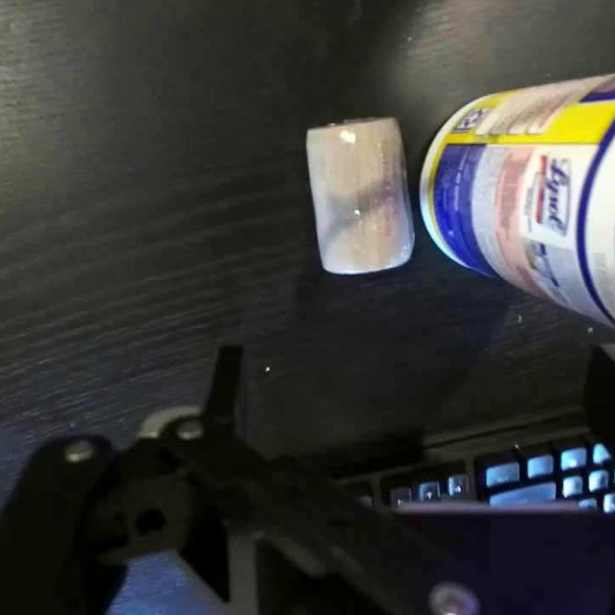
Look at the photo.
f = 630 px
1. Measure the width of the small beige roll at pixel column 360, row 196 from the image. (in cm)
Maybe 5.3 centimeters.
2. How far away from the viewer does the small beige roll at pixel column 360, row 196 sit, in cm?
34.0 centimeters.
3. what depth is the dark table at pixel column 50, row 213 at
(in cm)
I'd say 33.3 centimeters.
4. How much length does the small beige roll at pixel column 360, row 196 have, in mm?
It comes to about 83 millimeters.
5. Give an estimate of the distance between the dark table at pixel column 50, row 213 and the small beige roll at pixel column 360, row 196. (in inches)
Somewhere around 6.5 inches.
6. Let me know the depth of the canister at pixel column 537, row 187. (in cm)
About 24.9 centimeters.
